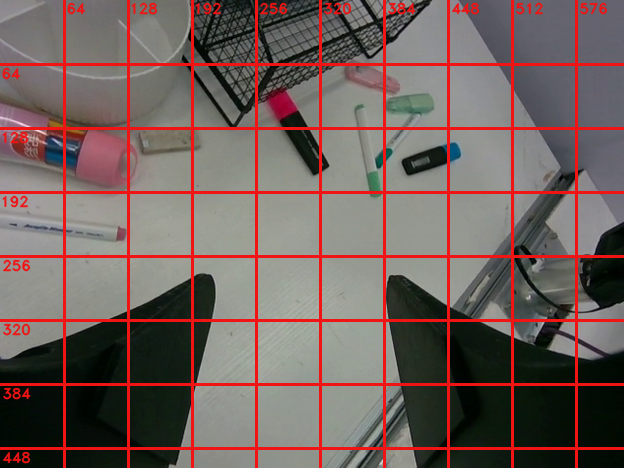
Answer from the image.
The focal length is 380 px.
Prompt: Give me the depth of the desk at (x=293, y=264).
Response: around 40.4 cm

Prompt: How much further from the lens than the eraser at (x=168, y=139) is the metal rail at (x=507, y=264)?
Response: around 20.8 cm

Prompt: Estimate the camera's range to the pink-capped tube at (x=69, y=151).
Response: around 29.4 cm

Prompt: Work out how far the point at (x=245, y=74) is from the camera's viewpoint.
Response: around 42.1 cm

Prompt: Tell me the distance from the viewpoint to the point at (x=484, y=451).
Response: around 7.0 cm

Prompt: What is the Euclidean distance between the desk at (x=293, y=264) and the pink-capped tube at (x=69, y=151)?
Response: around 22.4 cm

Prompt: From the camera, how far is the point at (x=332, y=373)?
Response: around 39.9 cm

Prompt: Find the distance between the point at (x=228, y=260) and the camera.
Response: around 37.2 cm

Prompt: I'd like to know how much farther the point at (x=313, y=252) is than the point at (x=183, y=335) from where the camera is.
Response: around 30.1 cm

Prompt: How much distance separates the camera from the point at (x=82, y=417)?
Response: around 6.7 cm

